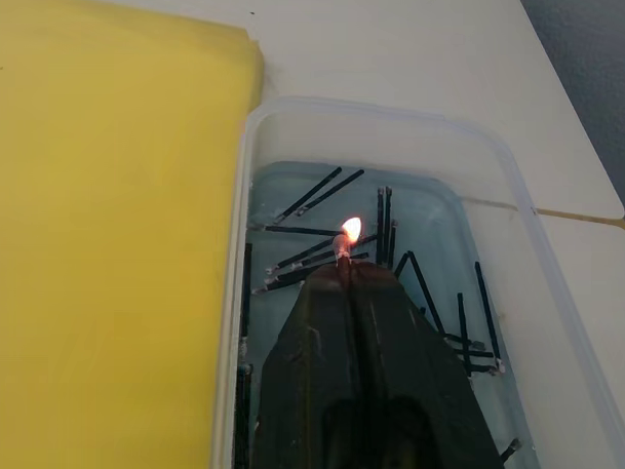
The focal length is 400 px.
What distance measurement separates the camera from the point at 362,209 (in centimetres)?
22.5

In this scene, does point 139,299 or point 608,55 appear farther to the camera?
point 608,55

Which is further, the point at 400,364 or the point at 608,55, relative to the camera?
the point at 608,55

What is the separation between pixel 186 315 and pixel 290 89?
7.30 inches

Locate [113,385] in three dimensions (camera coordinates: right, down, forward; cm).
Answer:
(-7.9, 6.0, 15.6)

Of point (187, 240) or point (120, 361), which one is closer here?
point (120, 361)

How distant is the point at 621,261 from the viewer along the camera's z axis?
0.27 meters

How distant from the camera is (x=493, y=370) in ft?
0.63

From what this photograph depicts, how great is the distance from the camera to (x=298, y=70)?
0.993ft

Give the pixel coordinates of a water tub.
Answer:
[517,257]

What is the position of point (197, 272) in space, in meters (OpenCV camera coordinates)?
(-0.054, 0.018, 0.186)

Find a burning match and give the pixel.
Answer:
(346, 240)

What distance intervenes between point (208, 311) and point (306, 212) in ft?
0.24

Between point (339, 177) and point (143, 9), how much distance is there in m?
0.20

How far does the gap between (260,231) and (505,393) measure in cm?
14.3

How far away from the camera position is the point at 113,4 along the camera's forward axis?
27.7 cm

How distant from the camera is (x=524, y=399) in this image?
0.608ft

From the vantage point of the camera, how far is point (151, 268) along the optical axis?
18.3cm

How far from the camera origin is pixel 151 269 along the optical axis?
7.20 inches
